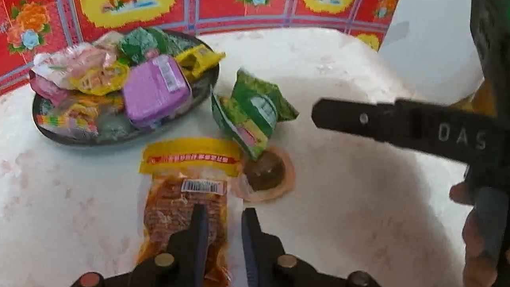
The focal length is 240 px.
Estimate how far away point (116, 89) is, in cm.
16.9
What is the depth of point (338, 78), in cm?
23.4
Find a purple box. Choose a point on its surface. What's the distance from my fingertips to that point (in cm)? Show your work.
Where the fingertips would meet: at (221, 214), depth ~ 13.1 cm
Purple box: at (156, 91), depth ~ 15.9 cm
Forward = object depth - fingertip depth = 15.9 - 13.1 = 2.8 cm
Right of the fingertips ~ -4.4 cm
Down from the fingertips ~ -7.5 cm
Total distance = sqrt(forward**2 + right**2 + down**2) = sqrt(2.8**2 + (-4.4)**2 + (-7.5)**2) = 9.1 cm
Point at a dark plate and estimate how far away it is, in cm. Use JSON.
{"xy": [65, 139], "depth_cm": 14.6}
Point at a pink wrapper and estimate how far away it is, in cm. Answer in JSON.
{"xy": [265, 176], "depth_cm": 15.0}
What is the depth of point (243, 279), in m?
0.116
